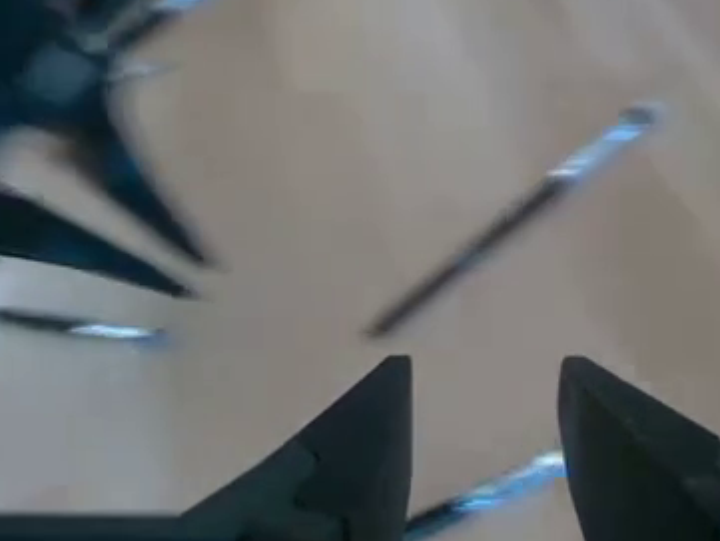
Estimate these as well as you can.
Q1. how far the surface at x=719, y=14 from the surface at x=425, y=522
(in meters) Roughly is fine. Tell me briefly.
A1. The Euclidean distance from the surface at x=719, y=14 to the surface at x=425, y=522 measures 0.25m.

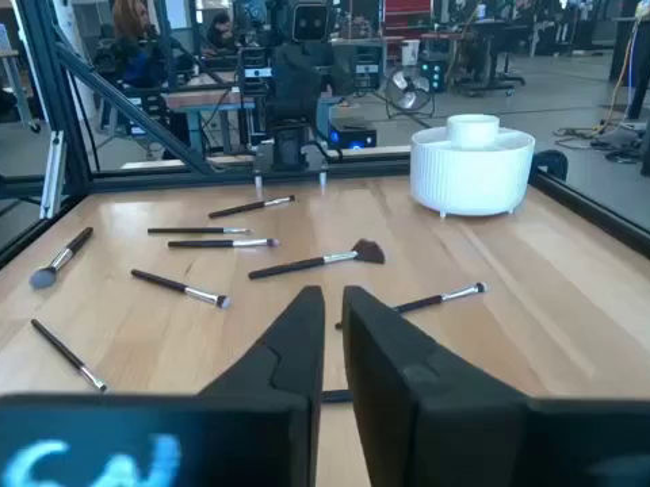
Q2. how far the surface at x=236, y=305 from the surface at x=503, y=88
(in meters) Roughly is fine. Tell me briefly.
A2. The Euclidean distance from the surface at x=236, y=305 to the surface at x=503, y=88 measures 5.03m.

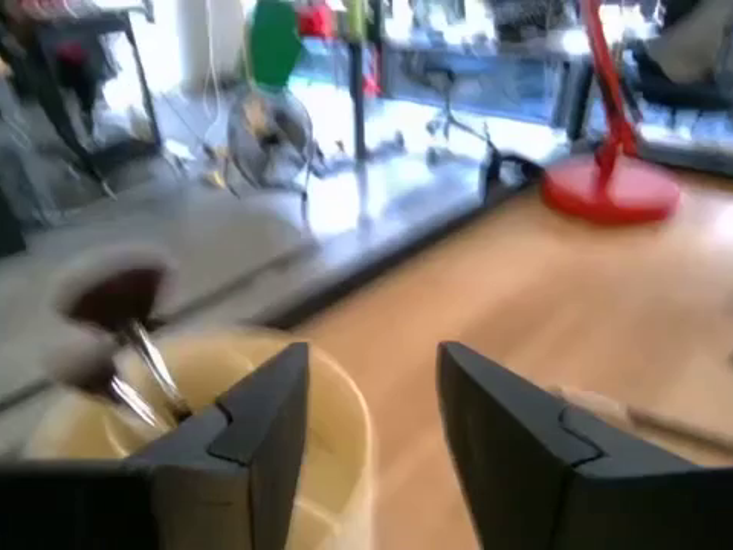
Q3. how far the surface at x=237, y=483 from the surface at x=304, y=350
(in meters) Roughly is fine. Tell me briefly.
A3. The Euclidean distance from the surface at x=237, y=483 to the surface at x=304, y=350 measures 0.04m.

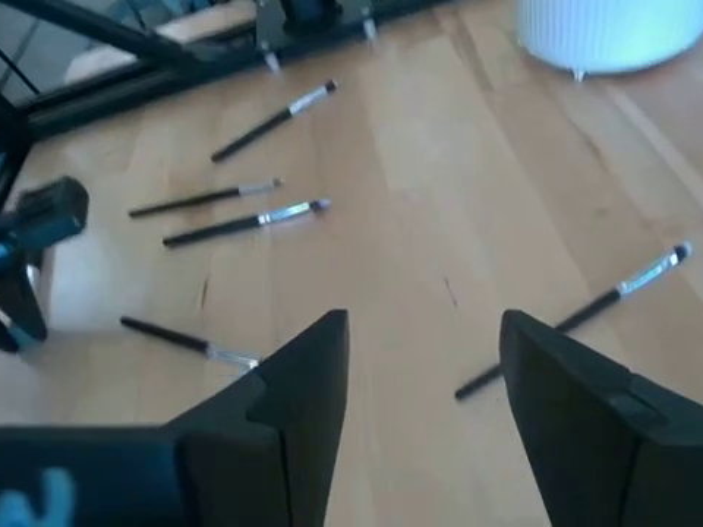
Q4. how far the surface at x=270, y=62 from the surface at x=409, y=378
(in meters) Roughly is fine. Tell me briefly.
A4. The Euclidean distance from the surface at x=270, y=62 to the surface at x=409, y=378 measures 0.38m.

